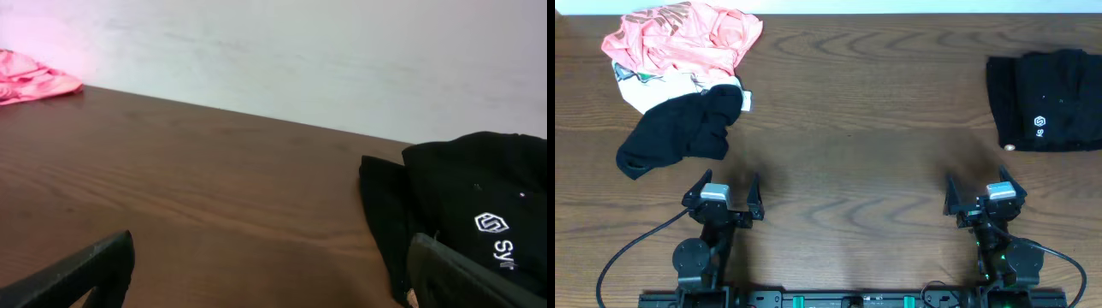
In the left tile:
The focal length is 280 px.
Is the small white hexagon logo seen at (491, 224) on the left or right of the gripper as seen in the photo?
Right

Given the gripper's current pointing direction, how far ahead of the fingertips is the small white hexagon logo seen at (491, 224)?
0.120m

